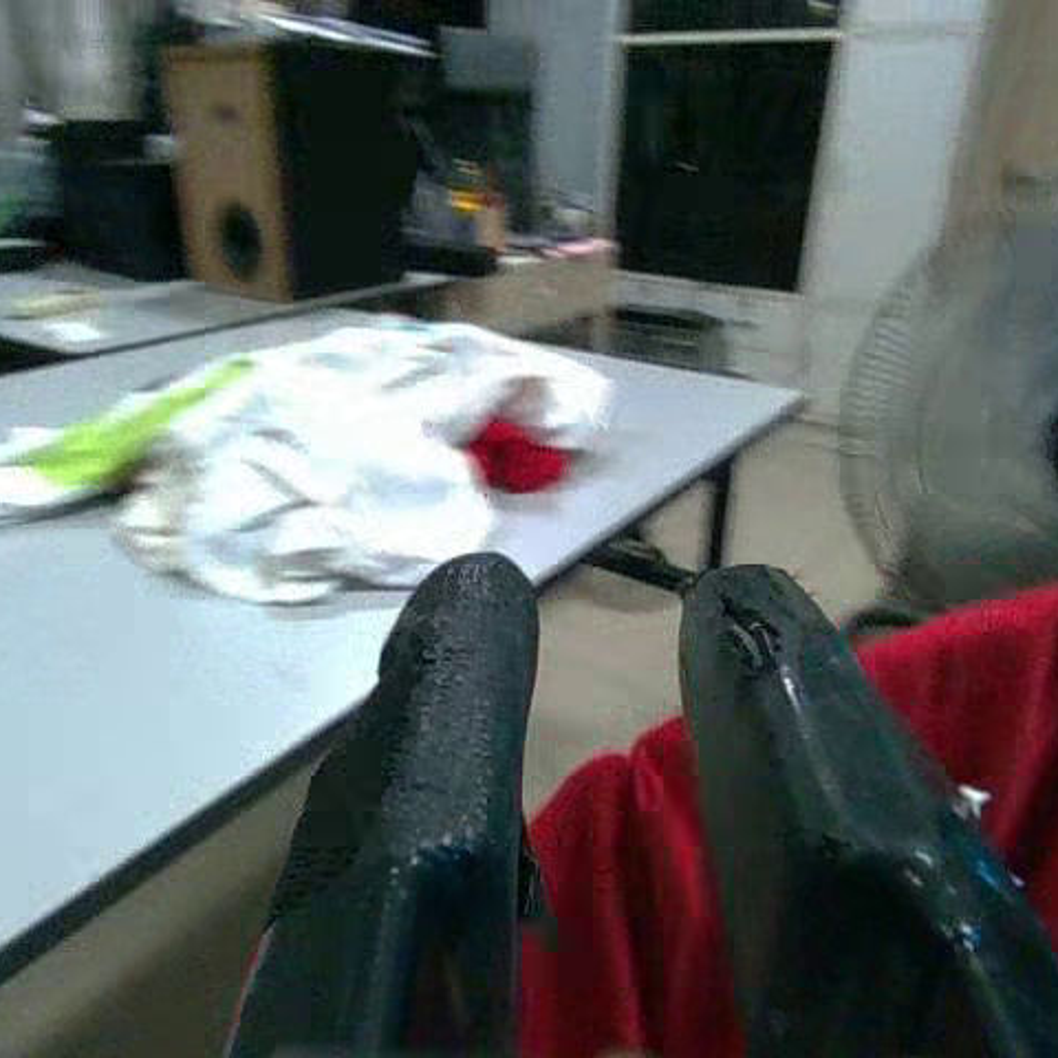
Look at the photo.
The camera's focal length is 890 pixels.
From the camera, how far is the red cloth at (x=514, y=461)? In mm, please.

689 mm, roughly.

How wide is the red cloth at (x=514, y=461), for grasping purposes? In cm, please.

6.8 cm wide.

